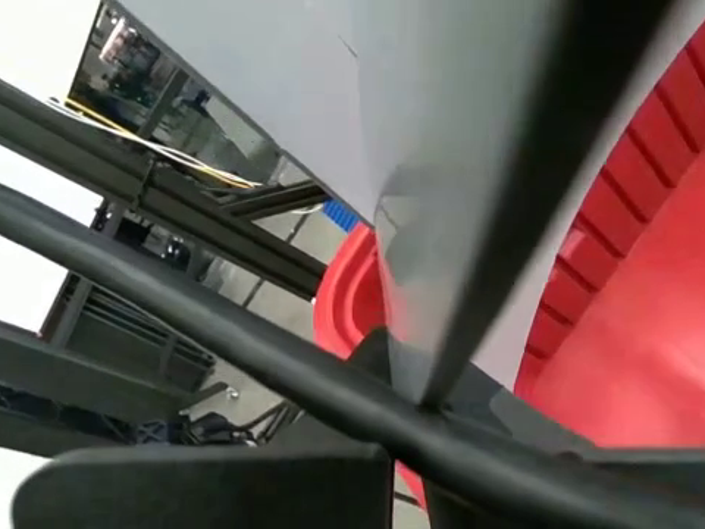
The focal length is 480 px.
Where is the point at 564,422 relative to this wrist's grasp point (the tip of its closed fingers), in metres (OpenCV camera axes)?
(0.141, 0.095, 0.228)

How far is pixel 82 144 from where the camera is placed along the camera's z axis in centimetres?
36.0

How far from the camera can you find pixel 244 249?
17.16 inches

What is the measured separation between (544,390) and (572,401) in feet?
0.08

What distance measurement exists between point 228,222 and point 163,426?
233 millimetres

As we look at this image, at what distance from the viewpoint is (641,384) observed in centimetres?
31.2

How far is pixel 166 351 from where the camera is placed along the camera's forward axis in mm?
2470

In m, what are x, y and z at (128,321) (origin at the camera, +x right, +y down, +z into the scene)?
(-1.152, 0.291, 2.443)

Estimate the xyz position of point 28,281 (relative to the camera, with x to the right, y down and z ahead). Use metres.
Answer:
(-1.447, 0.075, 2.118)

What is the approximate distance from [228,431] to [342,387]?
52.2 cm

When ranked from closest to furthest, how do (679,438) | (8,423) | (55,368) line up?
(679,438)
(8,423)
(55,368)

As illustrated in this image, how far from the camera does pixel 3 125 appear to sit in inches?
13.29

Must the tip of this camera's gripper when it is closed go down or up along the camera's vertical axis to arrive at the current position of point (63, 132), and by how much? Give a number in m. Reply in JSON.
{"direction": "up", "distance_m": 0.117}

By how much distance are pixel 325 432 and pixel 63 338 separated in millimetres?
2399

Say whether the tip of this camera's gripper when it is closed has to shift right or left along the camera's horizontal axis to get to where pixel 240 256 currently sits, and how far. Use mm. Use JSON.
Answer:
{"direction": "left", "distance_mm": 115}

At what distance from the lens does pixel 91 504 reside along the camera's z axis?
1.40 inches

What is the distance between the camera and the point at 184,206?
402 mm

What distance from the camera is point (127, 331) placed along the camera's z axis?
94.35 inches

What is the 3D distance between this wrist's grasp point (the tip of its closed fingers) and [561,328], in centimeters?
29.0

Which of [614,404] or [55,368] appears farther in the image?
[55,368]

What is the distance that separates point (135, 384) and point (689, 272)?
232.3 cm

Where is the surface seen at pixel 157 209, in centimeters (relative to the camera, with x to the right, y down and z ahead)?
(-16.1, -4.6, 39.5)

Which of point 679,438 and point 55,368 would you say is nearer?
point 679,438

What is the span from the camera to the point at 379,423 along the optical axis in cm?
6.1

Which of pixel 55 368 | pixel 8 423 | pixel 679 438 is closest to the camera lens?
pixel 679 438

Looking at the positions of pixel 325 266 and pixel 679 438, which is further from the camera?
pixel 325 266

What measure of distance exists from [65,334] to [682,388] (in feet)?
7.68
